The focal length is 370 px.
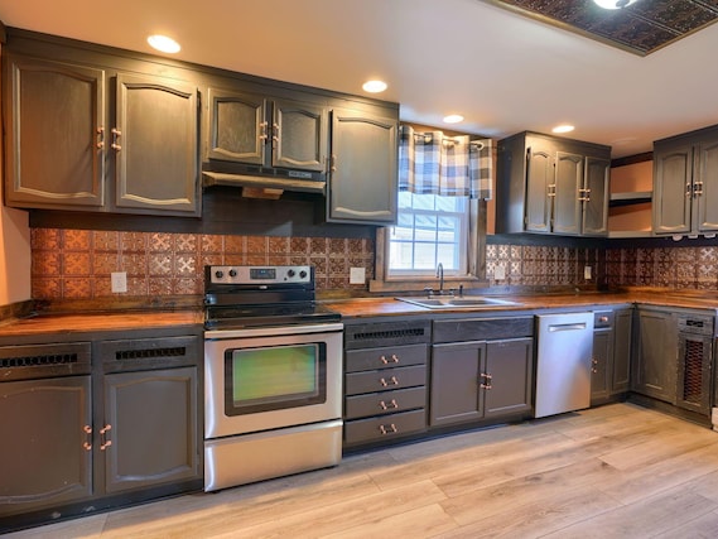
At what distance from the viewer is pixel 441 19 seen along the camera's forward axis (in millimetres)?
1689

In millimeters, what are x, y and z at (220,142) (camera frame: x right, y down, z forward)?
(-821, -751, 2147)

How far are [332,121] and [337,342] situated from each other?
1.42 m

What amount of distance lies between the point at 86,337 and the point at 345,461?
5.16ft

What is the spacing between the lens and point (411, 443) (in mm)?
2497

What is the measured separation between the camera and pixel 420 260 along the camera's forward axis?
3.24 m

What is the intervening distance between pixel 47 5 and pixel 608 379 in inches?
170

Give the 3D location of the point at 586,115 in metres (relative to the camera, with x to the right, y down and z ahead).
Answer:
(1.69, -1.15, 2.83)

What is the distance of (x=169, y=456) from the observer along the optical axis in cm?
181

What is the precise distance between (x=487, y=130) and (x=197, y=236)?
97.4 inches

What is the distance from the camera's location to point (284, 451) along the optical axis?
6.68 feet

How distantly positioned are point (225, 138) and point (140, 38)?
0.60m

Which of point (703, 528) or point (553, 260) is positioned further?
point (553, 260)

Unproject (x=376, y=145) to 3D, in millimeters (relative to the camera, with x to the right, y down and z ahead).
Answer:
(117, -851, 2554)

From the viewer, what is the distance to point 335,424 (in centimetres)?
216

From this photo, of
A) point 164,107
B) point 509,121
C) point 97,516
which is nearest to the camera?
point 97,516

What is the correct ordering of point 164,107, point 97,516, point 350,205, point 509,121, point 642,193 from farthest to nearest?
1. point 642,193
2. point 509,121
3. point 350,205
4. point 164,107
5. point 97,516

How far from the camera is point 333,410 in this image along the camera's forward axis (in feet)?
7.09

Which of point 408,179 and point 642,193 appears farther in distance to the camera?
point 642,193

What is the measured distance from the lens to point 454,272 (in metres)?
3.37

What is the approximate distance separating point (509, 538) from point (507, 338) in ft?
4.25

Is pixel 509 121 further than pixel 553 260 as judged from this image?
No

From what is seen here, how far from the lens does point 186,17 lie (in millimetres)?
1654
